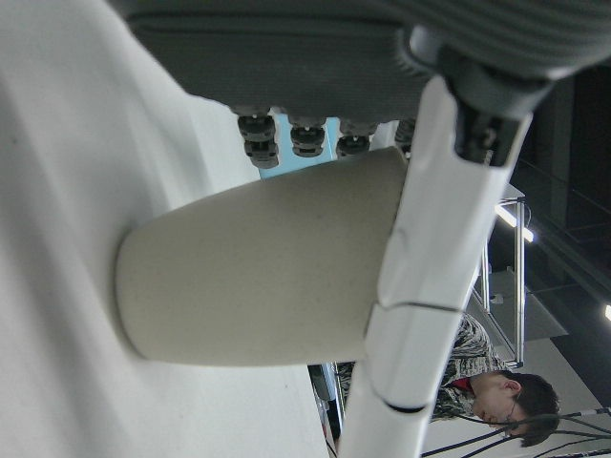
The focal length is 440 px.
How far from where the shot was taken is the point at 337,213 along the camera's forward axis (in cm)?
13.5

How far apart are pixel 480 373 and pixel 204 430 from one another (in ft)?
5.00

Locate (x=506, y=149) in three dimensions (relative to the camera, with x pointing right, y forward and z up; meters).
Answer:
(0.034, 0.076, 0.013)

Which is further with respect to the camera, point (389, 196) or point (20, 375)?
point (389, 196)

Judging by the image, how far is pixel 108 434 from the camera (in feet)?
0.44

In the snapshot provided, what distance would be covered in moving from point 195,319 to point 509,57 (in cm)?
11.6

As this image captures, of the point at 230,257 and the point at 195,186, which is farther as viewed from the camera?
the point at 195,186

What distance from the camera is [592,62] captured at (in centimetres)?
6.7

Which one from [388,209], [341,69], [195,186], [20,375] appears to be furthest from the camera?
[195,186]

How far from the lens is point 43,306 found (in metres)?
0.12

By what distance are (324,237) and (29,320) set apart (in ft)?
0.27

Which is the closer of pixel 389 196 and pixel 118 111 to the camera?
pixel 389 196

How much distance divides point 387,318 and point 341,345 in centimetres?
4.7

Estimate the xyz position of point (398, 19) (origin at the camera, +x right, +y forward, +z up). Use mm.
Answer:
(14, 69, 32)

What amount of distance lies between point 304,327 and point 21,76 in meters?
0.11

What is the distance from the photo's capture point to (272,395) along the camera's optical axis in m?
0.38

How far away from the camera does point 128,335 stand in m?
0.15

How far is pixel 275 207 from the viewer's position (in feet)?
0.47

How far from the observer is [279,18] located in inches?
2.91

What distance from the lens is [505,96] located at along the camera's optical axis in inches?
2.76

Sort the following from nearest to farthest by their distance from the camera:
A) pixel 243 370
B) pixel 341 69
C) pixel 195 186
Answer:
pixel 341 69 → pixel 195 186 → pixel 243 370

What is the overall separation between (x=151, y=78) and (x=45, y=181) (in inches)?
4.63

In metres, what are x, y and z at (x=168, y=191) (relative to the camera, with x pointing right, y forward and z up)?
(-0.070, 0.223, 0.018)
